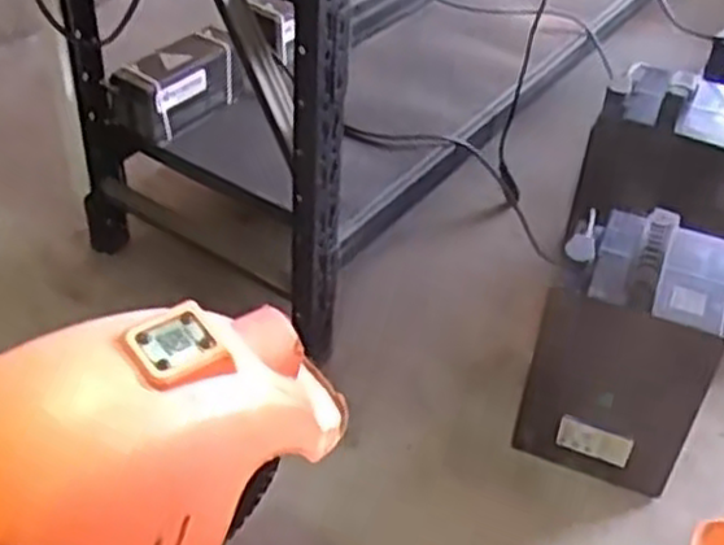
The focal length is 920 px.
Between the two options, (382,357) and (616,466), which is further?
(382,357)

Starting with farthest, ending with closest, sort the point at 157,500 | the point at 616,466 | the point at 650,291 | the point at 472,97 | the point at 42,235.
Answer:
1. the point at 472,97
2. the point at 42,235
3. the point at 616,466
4. the point at 650,291
5. the point at 157,500

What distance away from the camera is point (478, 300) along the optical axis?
1226 millimetres

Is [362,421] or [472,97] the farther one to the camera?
[472,97]

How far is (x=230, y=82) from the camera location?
1.225 metres

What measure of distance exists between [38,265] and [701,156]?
2.937 feet

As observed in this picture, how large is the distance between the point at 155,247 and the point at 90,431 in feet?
2.520

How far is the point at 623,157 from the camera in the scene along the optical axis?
119.9cm

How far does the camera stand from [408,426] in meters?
1.102

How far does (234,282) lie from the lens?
136.9cm

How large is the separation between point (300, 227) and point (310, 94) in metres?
0.164

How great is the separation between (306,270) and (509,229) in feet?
1.275

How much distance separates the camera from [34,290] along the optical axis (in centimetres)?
124.0

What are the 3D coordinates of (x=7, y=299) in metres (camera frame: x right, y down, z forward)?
(-0.469, 0.035, 1.218)

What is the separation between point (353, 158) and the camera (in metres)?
1.189

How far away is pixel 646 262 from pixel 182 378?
0.492m

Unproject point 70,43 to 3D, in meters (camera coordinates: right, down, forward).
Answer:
(-0.343, -0.270, 1.081)

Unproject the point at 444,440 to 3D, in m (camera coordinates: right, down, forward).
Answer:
(0.094, 0.191, 1.049)

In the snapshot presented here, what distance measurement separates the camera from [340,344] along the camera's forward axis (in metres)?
1.164

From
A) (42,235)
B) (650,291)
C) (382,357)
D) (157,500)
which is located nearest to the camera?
(157,500)

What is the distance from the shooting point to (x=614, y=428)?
3.278ft

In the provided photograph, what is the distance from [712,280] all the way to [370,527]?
440 millimetres

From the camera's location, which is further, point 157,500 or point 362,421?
point 362,421
